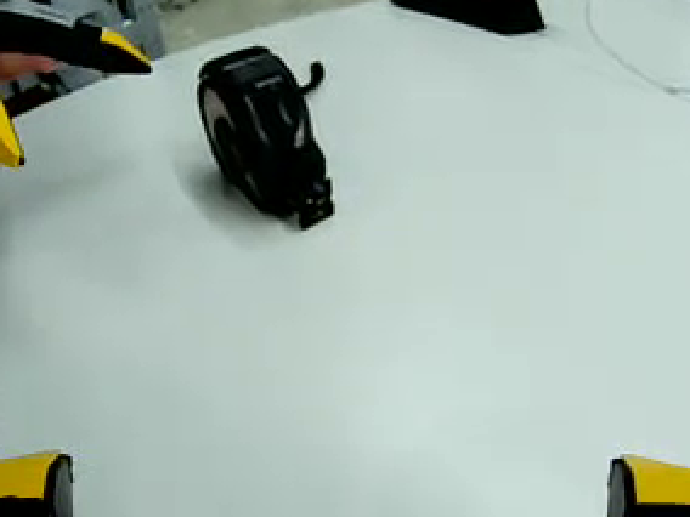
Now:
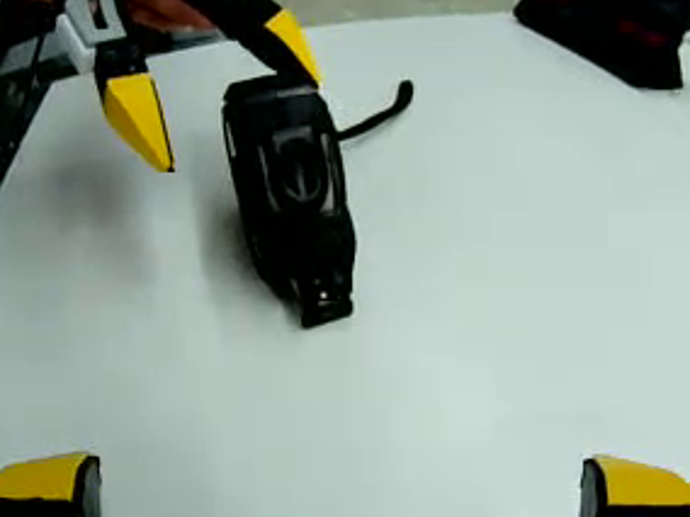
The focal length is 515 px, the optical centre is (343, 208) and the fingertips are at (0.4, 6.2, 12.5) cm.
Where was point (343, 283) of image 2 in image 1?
[323, 190]
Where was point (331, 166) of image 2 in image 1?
[300, 103]
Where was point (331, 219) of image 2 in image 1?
[303, 146]
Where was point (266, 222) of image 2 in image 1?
[256, 156]
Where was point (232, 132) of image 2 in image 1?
[215, 95]
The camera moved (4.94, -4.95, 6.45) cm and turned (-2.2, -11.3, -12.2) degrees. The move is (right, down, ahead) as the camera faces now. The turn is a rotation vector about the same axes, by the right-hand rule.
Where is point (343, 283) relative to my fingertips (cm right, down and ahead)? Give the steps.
Match in image 1: (323, 190)
Lens distortion: small
Without the rotation = (323, 190) rotated by (2.2, 11.3, 12.2) degrees = (431, 177)
Disparity in y = 177 - 283 = -106 px
Pixels from centre = 177 - 208 = -31 px
Depth = (focal length * move down - pixels from centre * move ahead) / disparity = (515 * (-4.95) - (-31) * 6.45) / (-106) = (-2549.25 - (-199.95)) / (-106) = -2349.3 / (-106) = 22.2 cm
Right of the camera = (x - centre x) * depth / focal length = (343 - 343) * 22.2 / 515 = 0.0 cm
Down from the camera = (y - centre y) * depth / focal length = (283 - 208) * 22.2 / 515 = 3.2 cm
From the fingertips = (right, down, depth) - fingertips = (0.0, 3.2, 22.2) - (0.4, 6.2, 12.5) = (-0.4, -3.0, 9.7) cm
Between the fingers? no
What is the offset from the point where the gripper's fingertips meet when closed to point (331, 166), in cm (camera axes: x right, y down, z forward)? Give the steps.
Match in image 1: (300, 103)
Lens distortion: small
Without the rotation = (300, 103) rotated by (2.2, 11.3, 12.2) degrees = (427, 86)
Disparity in x = 427 - 331 = 96 px
Pixels from centre = 427 - 343 = 84 px
Depth = (focal length * move right - pixels from centre * move ahead) / disparity = (515 * 4.94 - 84 * 6.45) / 96 = (2544.1 - 541.8) / 96 = 2002.3 / 96 = 20.9 cm
Right of the camera = (x - centre x) * depth / focal length = (331 - 343) * 20.9 / 515 = -0.5 cm
Down from the camera = (y - centre y) * depth / focal length = (166 - 208) * 20.9 / 515 = -1.7 cm
From the fingertips = (right, down, depth) - fingertips = (-0.5, -1.7, 20.9) - (0.4, 6.2, 12.5) = (-0.9, -7.9, 8.4) cm
Between the fingers? no
